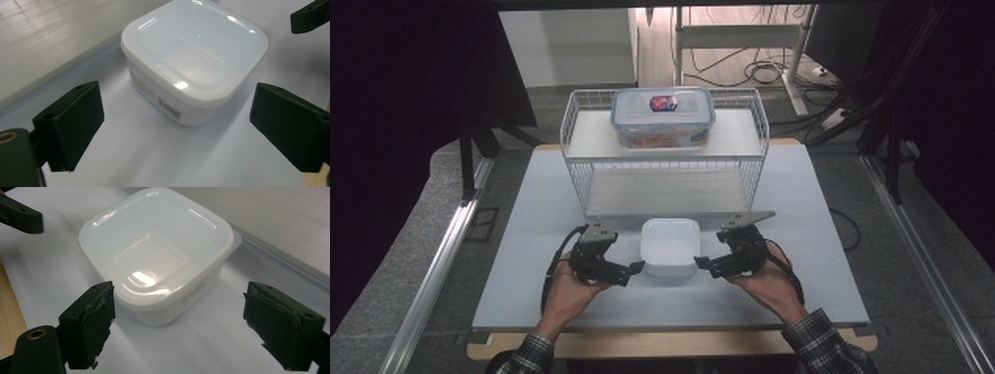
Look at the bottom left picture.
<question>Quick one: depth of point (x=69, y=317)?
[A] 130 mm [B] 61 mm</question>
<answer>[B] 61 mm</answer>
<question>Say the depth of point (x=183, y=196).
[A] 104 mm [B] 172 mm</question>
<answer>[B] 172 mm</answer>
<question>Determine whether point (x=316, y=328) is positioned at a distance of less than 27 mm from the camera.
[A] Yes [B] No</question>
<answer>[B] No</answer>
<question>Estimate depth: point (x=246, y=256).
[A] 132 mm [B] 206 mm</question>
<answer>[B] 206 mm</answer>
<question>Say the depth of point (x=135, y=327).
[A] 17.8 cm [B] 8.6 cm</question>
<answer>[A] 17.8 cm</answer>
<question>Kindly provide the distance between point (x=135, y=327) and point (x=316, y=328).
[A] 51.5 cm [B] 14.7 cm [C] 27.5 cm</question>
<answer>[B] 14.7 cm</answer>
